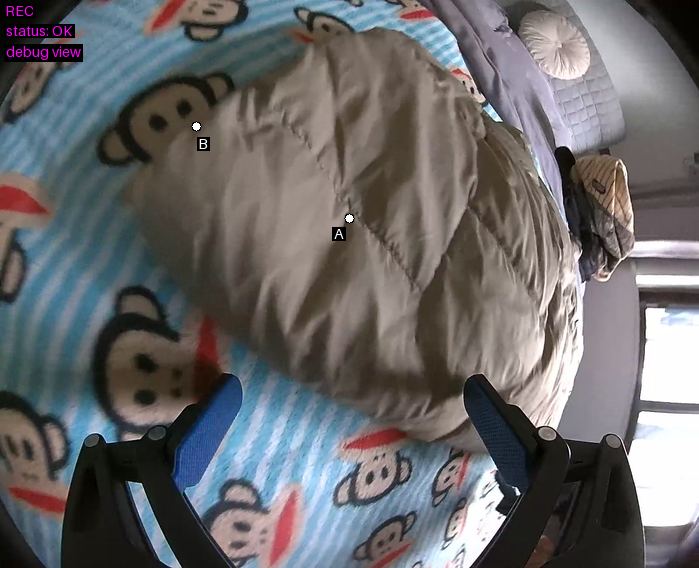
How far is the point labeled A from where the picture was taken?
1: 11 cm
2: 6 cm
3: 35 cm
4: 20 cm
1
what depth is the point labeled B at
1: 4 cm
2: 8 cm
2
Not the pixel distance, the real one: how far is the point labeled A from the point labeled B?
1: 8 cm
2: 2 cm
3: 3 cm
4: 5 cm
1
